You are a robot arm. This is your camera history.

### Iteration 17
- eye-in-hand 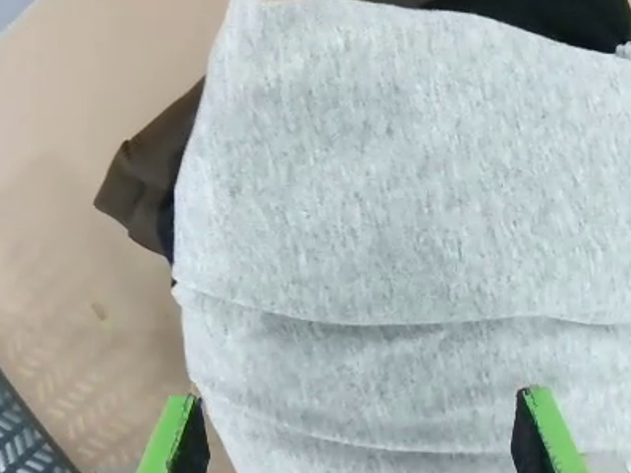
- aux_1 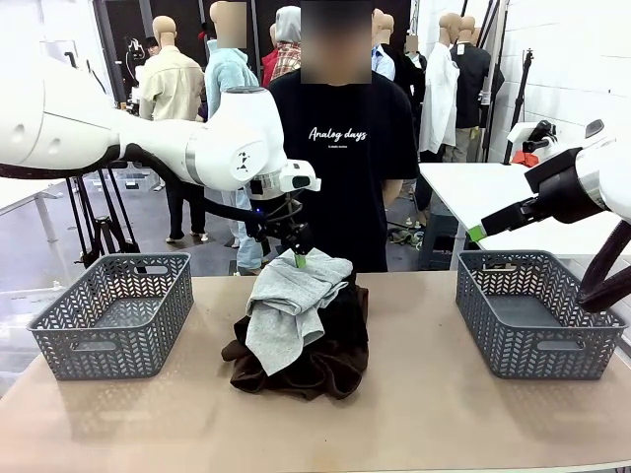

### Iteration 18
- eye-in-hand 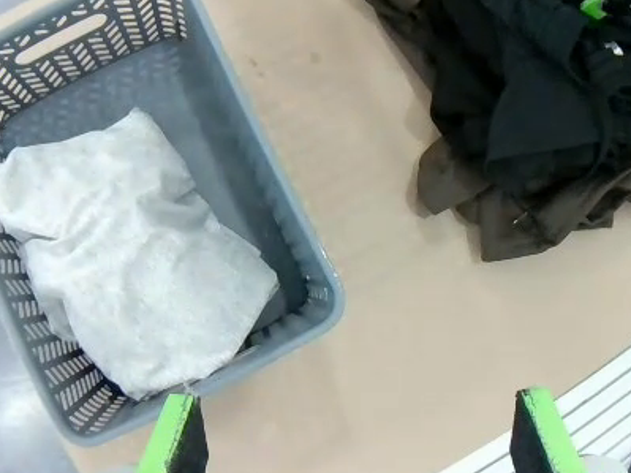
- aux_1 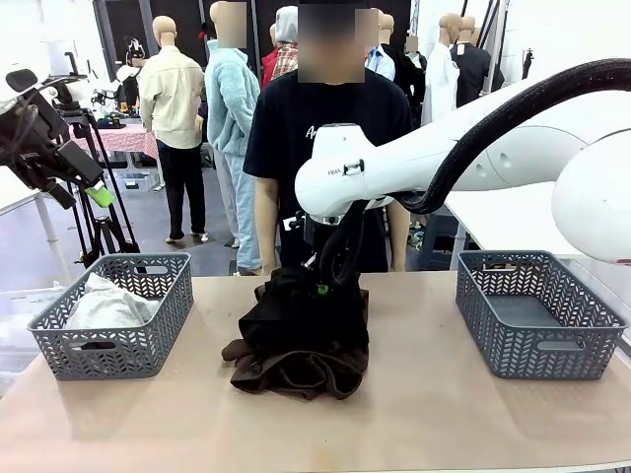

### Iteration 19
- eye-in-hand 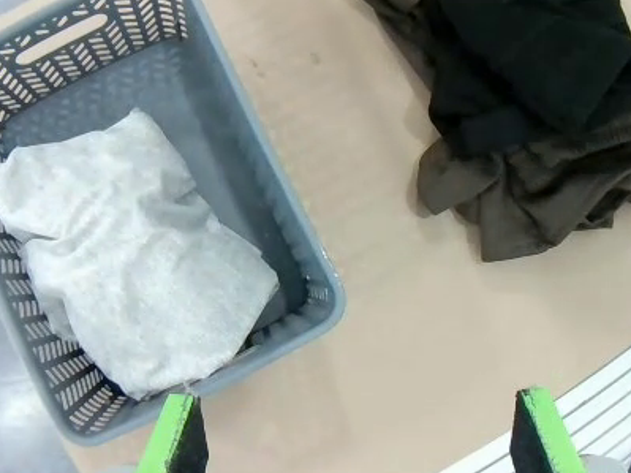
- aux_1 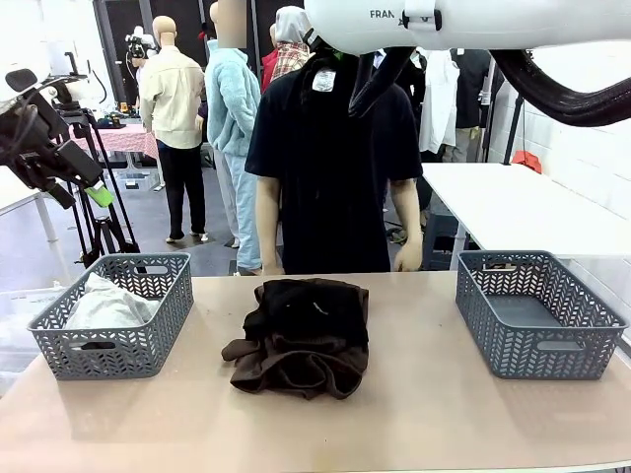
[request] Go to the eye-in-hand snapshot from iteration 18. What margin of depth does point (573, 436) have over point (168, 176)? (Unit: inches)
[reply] 10 inches.
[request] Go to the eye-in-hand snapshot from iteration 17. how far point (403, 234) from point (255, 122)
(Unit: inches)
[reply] 2 inches.
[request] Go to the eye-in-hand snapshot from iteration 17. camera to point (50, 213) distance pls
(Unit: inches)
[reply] 13 inches.
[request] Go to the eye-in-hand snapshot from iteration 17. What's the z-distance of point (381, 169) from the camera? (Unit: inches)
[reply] 6 inches.
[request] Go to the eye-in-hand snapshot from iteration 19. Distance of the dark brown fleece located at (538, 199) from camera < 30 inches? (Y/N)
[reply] Y.
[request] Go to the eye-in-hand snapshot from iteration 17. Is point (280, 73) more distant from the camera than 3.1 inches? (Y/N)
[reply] Y.
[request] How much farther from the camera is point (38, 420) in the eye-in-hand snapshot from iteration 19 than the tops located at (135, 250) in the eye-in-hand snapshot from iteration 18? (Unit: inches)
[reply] 36 inches.
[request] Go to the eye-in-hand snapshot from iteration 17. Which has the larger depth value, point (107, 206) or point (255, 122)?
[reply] Point (107, 206).
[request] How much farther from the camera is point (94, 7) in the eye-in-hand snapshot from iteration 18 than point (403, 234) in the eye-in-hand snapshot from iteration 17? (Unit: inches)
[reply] 10 inches.
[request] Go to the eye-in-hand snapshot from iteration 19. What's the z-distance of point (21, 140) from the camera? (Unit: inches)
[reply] 19 inches.
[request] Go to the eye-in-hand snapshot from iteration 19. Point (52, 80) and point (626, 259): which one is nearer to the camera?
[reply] Point (52, 80).
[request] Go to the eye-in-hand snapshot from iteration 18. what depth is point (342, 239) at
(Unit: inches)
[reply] 20 inches.
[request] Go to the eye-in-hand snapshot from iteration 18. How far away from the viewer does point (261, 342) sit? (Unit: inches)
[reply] 17 inches.
